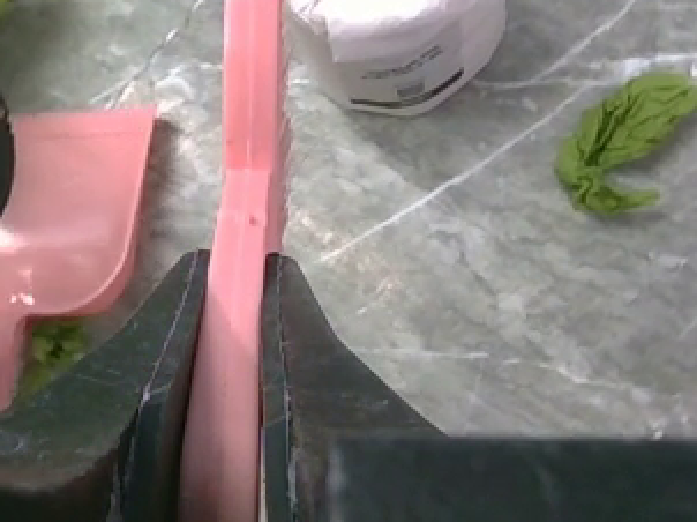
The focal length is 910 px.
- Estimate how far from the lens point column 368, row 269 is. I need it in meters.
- 0.477 m
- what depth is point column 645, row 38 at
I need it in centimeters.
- 48.5 cm
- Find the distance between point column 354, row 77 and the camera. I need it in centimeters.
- 43.5 cm
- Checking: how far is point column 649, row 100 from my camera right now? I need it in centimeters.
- 45.9 cm
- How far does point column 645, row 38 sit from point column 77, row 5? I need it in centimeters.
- 33.4 cm
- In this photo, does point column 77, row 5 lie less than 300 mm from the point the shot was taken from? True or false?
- false
